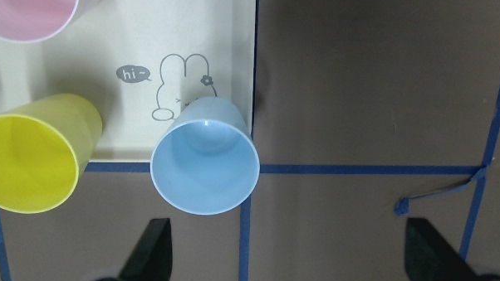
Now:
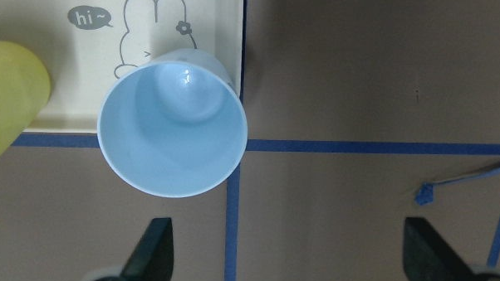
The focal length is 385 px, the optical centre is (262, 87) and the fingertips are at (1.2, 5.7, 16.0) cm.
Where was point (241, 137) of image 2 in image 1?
[254, 168]
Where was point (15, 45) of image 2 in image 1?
[77, 96]
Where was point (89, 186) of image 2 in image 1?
[130, 202]
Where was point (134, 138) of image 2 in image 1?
[173, 169]
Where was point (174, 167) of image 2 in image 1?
[203, 192]
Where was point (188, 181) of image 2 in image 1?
[215, 202]
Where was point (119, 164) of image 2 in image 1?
[164, 191]
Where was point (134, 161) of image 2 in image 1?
[174, 187]
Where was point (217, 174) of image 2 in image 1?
[236, 196]
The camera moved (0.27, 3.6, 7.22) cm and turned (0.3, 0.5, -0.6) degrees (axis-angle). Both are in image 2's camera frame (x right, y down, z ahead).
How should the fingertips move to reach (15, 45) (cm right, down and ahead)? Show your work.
Same point in image 1: (77, 96)
Lens distortion: small
With the camera's turn undone = (77, 96) rotated by (-0.3, -0.5, 0.6) degrees = (73, 96)
Shift in x = 73 − 15 = 58 px
Pixels from centre = 73 − 262 = -189 px
Depth = (focal length × move right − pixels from centre × move ahead) ÷ shift = (385 × 0.27 − (-189) × 7.22) ÷ 58 = (103.95 − (-1364.58)) ÷ 58 = 1468.53 ÷ 58 = 25.3 cm
Right of the camera = (x − centre x) × depth ÷ focal length = (15 − 262) × 25.3 ÷ 385 = -16.2 cm
Down from the camera = (y − centre y) × depth ÷ focal length = (45 − 87) × 25.3 ÷ 385 = -2.8 cm
Offset = (right, down, depth) − fingertips = (-16.2, -2.8, 25.3) − (1.2, 5.7, 16.0) = (-17.4, -8.5, 9.3) cm
Would the fingertips close on that exact spot? no
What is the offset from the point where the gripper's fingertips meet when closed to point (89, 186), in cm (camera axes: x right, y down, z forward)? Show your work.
Same point in image 1: (130, 202)
Lens distortion: small
With the camera's turn undone = (130, 202) rotated by (-0.3, -0.5, 0.6) degrees = (125, 203)
Shift in x = 125 − 89 = 36 px
Pixels from centre = 125 − 262 = -137 px
Depth = (focal length × move right − pixels from centre × move ahead) ÷ shift = (385 × 0.27 − (-137) × 7.22) ÷ 36 = (103.95 − (-989.14)) ÷ 36 = 1093.09 ÷ 36 = 30.4 cm
Right of the camera = (x − centre x) × depth ÷ focal length = (89 − 262) × 30.4 ÷ 385 = -13.7 cm
Down from the camera = (y − centre y) × depth ÷ focal length = (186 − 87) × 30.4 ÷ 385 = 7.8 cm
Offset = (right, down, depth) − fingertips = (-13.7, 7.8, 30.4) − (1.2, 5.7, 16.0) = (-14.9, 2.1, 14.4) cm
Would the fingertips close on that exact spot? no
